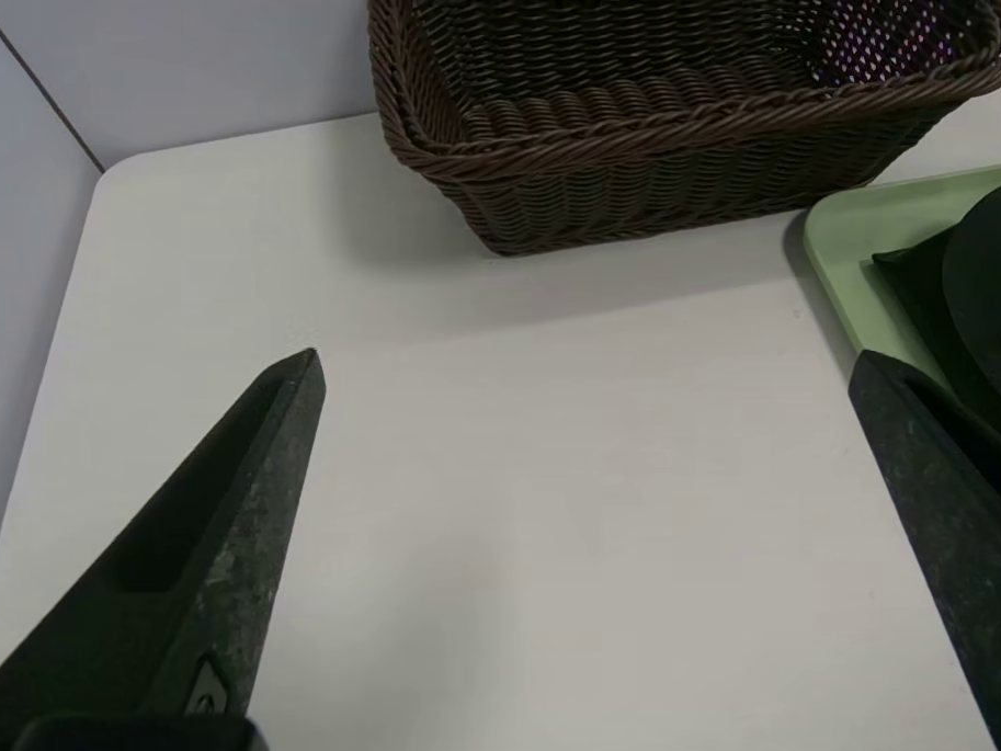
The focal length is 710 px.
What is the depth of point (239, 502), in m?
0.083
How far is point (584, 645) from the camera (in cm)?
28.8
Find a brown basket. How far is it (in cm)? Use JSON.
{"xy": [670, 138], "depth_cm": 30.0}
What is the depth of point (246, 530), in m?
0.084
